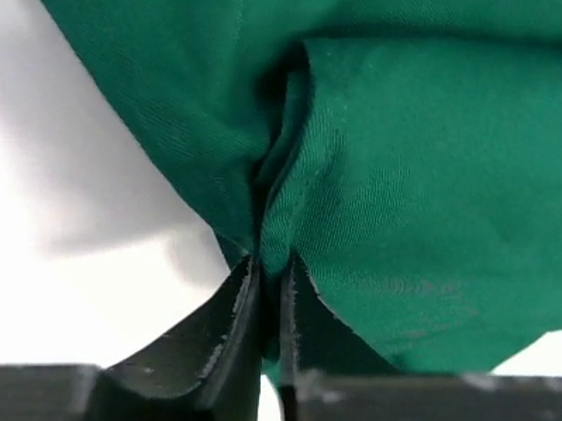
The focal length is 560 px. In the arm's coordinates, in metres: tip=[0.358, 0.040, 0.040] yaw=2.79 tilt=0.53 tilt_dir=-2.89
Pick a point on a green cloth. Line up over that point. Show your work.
Green cloth: at (413, 73)
Where the gripper would land: (261, 243)
Gap right in the picture ≈ 0.052 m
Gap up in the picture ≈ 0.039 m
Picture right, in the arm's axes = (cos(yaw), sin(yaw)) = (cos(2.79), sin(2.79)) = (-0.939, 0.344)
Picture up, in the arm's axes = (-sin(yaw), cos(yaw)) = (-0.344, -0.939)
Move = gap right × picture right + gap up × picture up = 0.052 × (-0.939, 0.344) + 0.039 × (-0.344, -0.939) = (-0.062, -0.019) m
Goal = tip + move = (0.358, 0.040) + (-0.062, -0.019) = (0.296, 0.021) m
Length of the move = √((-0.062)² + (-0.019)²) = 0.065 m
Already lined up (within 0.02 m)? 0.065 ≥ 0.02, so no
